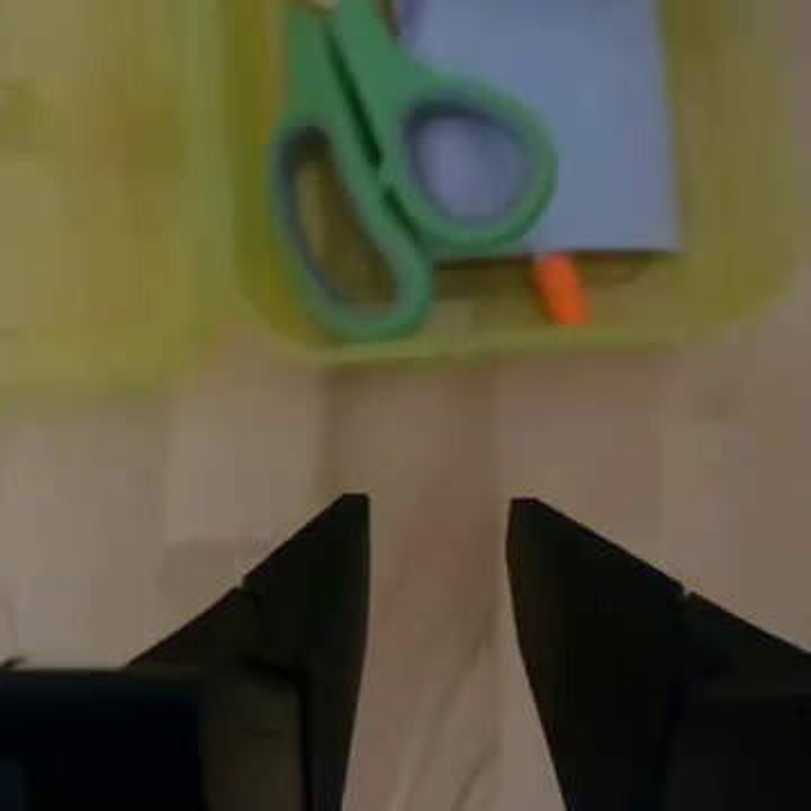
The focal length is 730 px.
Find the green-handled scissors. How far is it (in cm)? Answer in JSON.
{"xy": [366, 97], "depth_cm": 19.4}
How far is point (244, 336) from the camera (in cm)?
20.7
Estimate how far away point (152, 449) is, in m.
0.203
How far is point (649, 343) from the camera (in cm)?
20.8
